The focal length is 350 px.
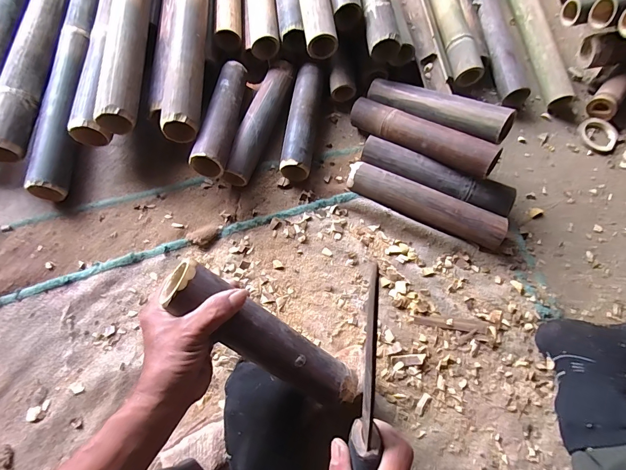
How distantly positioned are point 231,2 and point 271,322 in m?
0.66

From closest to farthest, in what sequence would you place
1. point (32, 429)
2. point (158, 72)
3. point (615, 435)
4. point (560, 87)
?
point (615, 435) < point (32, 429) < point (158, 72) < point (560, 87)

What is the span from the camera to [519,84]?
700mm

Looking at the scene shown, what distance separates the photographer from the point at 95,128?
0.58 metres

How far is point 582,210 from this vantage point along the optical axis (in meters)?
0.66

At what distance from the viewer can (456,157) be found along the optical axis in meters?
0.58

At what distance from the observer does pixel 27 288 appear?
0.56 m

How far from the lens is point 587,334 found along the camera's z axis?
51.1cm

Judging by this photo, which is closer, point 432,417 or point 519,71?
point 432,417

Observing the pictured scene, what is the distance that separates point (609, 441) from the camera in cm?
42.0

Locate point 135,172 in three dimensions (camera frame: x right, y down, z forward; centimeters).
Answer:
(-32.9, -11.6, 65.0)

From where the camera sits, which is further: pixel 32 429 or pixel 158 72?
pixel 158 72

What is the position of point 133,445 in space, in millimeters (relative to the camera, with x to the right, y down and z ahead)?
(-156, 183, 305)

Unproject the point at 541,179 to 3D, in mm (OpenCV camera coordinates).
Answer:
(441, -108, 677)

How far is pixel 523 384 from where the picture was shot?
0.55 meters

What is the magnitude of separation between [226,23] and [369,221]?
47.5 centimetres

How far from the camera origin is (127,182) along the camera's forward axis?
647mm

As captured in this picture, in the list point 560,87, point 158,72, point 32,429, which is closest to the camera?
point 32,429

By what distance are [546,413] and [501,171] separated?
426 mm

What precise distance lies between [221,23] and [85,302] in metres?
0.56

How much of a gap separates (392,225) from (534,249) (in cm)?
25.9

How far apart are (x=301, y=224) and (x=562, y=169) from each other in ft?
1.72
